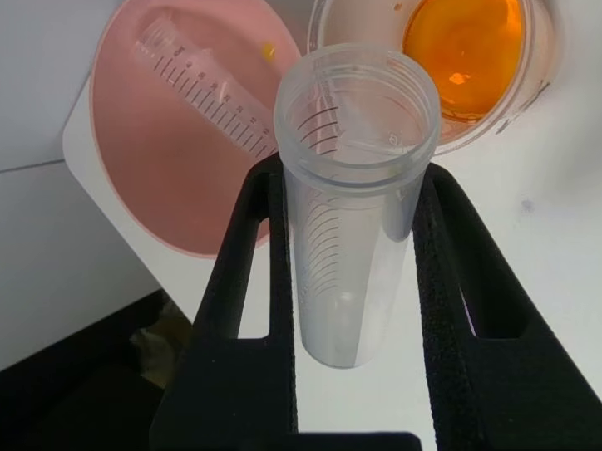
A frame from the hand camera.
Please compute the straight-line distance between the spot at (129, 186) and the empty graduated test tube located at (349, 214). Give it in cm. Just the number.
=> 23.7
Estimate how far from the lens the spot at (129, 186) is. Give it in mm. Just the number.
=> 320
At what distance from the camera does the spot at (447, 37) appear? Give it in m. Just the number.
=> 0.271
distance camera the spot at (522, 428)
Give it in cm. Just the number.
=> 6.7
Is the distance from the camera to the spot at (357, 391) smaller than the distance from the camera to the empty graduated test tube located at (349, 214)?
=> no
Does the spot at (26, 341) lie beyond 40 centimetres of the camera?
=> yes
